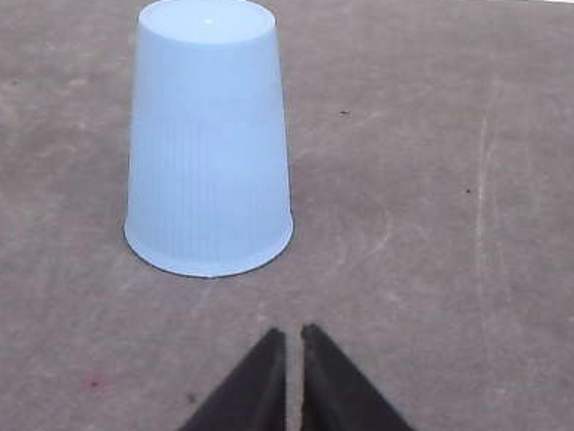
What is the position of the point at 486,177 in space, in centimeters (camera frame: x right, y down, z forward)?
(11.8, -2.3, 39.3)

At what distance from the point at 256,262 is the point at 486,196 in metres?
0.145

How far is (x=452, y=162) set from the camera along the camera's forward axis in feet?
1.329

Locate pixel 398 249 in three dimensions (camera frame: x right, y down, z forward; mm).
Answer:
(55, 17, 332)

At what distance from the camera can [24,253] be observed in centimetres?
31.4

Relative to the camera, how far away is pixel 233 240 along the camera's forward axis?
0.301m

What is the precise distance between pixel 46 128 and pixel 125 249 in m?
0.134

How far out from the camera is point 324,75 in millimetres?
501

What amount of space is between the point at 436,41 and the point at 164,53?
0.367 m

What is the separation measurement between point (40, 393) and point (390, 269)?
16.1 centimetres

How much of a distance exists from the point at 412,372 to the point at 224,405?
0.617ft

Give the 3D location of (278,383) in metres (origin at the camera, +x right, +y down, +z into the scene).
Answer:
(-0.001, 0.025, 0.102)

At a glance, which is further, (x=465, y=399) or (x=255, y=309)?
(x=255, y=309)

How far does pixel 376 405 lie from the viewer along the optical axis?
9.4cm

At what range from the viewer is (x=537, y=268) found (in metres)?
0.326

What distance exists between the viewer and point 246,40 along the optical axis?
0.862ft

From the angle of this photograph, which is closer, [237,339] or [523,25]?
[237,339]

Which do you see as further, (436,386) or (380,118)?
(380,118)

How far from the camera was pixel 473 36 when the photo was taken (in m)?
0.585

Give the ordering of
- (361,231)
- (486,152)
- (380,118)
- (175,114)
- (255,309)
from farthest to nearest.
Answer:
1. (380,118)
2. (486,152)
3. (361,231)
4. (255,309)
5. (175,114)

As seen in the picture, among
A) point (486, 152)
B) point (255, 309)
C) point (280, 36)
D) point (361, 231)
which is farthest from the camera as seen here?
point (280, 36)

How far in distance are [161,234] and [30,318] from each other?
0.064 m

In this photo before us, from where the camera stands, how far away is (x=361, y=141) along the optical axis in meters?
0.420
